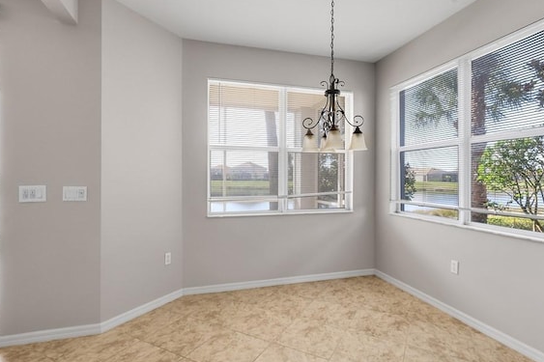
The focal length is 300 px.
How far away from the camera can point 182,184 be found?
130 inches

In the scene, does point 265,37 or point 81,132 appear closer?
point 81,132

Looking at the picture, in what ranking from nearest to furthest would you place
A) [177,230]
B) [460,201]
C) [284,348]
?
[284,348], [460,201], [177,230]

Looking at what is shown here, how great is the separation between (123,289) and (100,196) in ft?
2.83

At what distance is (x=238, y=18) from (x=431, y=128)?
2.23 metres

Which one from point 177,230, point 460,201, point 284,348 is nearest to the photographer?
point 284,348

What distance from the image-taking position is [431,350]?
216 cm

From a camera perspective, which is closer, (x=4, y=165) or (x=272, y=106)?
(x=4, y=165)

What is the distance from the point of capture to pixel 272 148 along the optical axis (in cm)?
362

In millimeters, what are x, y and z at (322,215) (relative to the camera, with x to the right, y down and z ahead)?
(629, 435, 3743)

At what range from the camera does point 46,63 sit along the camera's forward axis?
7.84 ft

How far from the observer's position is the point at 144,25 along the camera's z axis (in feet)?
9.45

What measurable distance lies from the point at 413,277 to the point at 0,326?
3.72 m

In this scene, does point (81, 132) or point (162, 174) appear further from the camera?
point (162, 174)

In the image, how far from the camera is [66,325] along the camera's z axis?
7.97 feet

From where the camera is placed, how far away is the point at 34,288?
93.3 inches

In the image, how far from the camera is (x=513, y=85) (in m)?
2.27

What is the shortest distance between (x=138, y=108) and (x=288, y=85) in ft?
5.57

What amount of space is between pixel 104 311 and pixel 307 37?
3241mm

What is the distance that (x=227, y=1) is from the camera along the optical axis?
2.58 m

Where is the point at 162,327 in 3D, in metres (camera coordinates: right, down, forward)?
(-0.92, 1.25, 2.57)

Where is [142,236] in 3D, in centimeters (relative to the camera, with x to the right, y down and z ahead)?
(-122, 52, 287)

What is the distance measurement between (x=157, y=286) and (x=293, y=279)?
154cm
